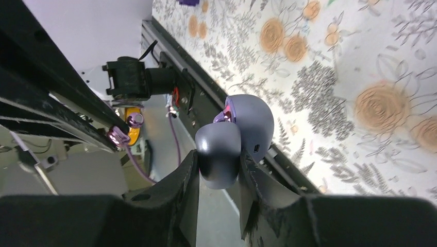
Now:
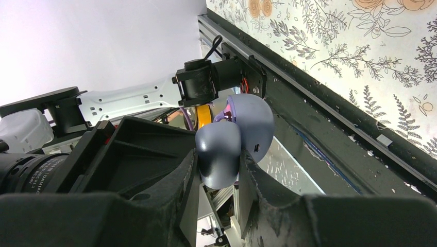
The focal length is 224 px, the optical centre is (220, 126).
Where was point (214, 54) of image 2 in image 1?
[150, 59]
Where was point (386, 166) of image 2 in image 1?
[270, 172]
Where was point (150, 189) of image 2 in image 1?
on the gripper
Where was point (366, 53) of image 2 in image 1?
[264, 84]
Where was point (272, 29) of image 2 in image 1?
[204, 50]
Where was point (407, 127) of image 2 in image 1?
[283, 142]
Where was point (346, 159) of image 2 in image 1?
hidden
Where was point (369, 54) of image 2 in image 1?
[266, 85]
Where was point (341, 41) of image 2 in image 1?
[250, 71]
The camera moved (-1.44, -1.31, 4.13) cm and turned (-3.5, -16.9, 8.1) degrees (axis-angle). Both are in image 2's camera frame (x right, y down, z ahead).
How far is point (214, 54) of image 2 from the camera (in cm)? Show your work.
In image 1: (150, 59)
Lens distortion: small
Corrected for the turn = (150, 59) rotated by (3.5, 16.9, -8.1) degrees = (208, 53)
Disparity in x = 208 - 214 = -6 px, too small to triangulate
Depth by eye ~ 63.4 cm
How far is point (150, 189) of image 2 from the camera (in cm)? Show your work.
In image 1: it moves with the camera, so can't triangulate
Depth by eye ~ 8.0 cm
